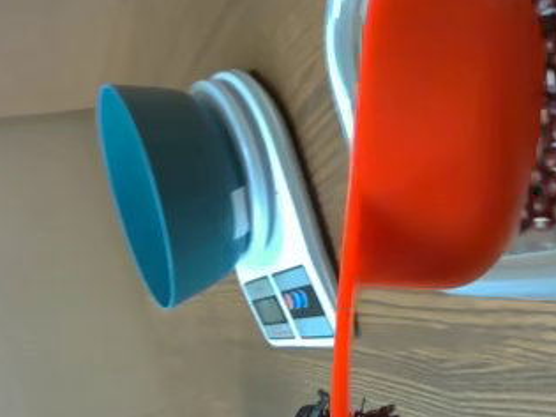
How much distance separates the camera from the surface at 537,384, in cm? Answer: roughly 24.4 cm
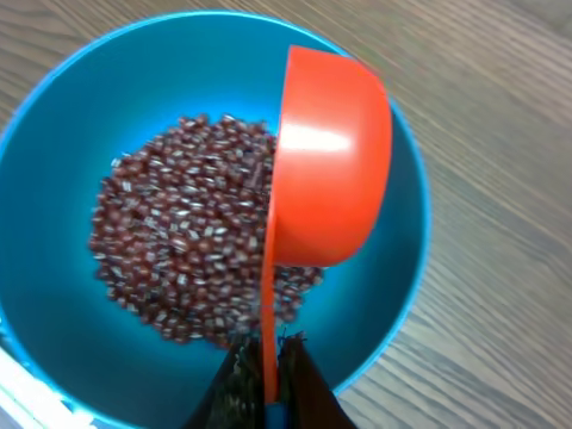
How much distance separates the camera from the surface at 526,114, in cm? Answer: roughly 28.1 cm
